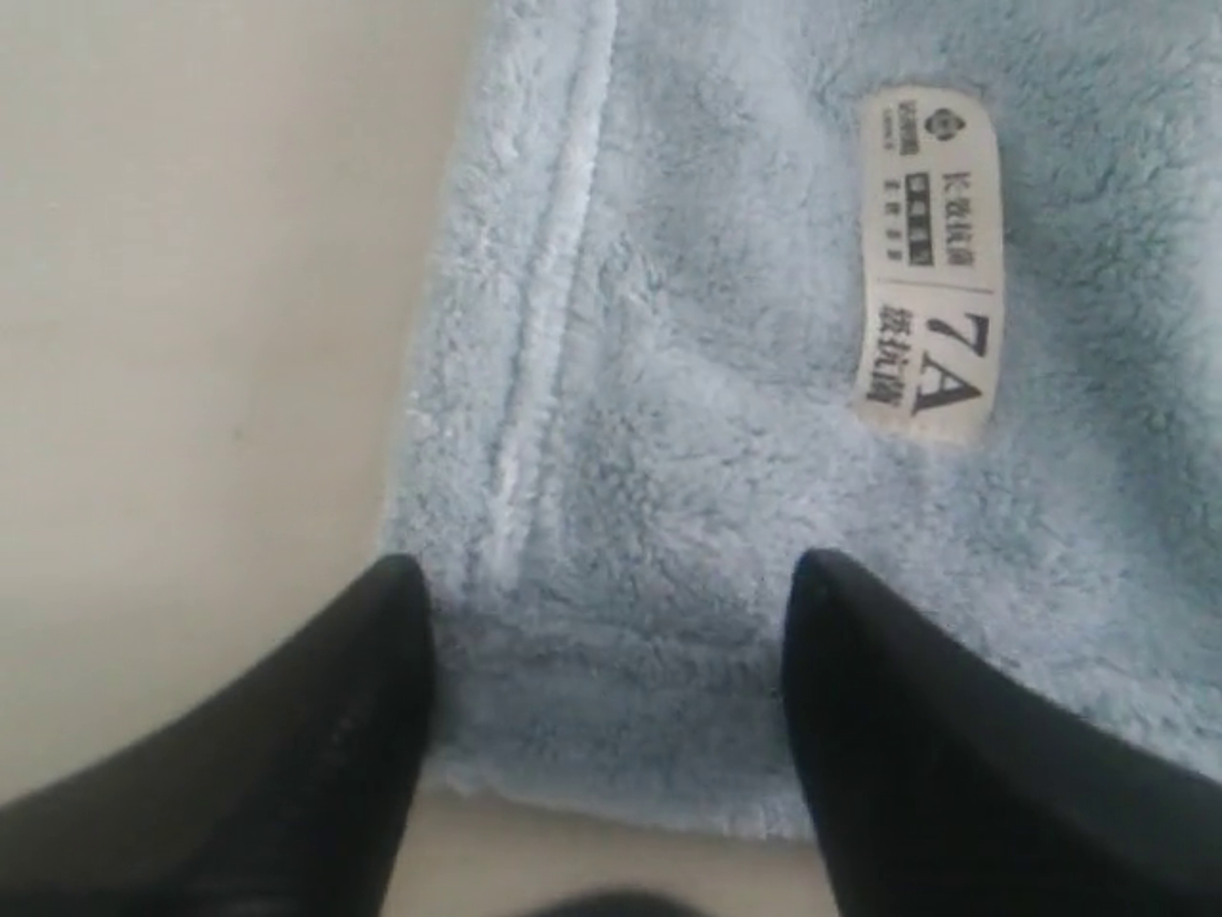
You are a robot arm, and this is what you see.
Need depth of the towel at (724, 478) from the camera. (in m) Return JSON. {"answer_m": 0.130}
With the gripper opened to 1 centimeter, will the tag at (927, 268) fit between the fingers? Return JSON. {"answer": false}
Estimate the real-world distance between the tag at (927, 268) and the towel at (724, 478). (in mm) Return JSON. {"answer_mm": 46}
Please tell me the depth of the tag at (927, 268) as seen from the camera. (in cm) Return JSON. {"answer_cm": 14.2}
